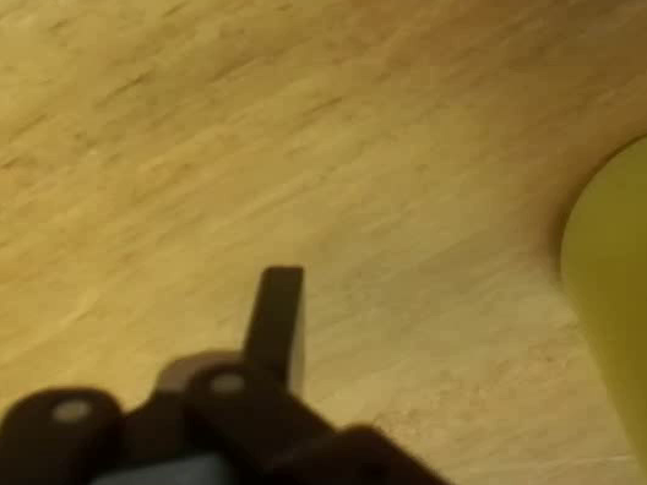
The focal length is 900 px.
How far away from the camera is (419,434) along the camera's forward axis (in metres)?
0.227

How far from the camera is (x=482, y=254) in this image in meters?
0.206

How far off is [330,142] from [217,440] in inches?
3.71

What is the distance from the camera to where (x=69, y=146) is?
0.186 m

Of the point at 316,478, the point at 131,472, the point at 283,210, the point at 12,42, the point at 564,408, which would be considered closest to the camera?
the point at 316,478

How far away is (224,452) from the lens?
4.22 inches

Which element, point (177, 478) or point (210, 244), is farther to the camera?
point (210, 244)

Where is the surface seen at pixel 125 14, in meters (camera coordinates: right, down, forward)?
(-0.038, -0.045, 0.175)

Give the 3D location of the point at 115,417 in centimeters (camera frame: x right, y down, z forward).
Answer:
(-2.7, 2.2, 11.9)

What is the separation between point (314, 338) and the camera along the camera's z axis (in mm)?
212

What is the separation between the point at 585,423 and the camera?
231 mm

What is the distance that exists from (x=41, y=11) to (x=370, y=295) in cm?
9.3

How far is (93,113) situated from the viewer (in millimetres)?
183

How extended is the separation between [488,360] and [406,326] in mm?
23

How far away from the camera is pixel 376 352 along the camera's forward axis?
215 mm

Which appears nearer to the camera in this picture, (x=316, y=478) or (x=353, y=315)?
(x=316, y=478)

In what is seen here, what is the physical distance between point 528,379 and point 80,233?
113 millimetres

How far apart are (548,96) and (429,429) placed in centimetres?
8.9

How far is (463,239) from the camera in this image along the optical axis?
0.204 m

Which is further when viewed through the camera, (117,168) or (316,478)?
(117,168)

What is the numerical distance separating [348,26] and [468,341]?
82 millimetres

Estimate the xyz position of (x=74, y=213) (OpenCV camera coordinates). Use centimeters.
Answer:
(-5.3, -0.6, 19.2)

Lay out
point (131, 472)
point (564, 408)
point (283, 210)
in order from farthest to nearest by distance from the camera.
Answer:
point (564, 408) > point (283, 210) > point (131, 472)
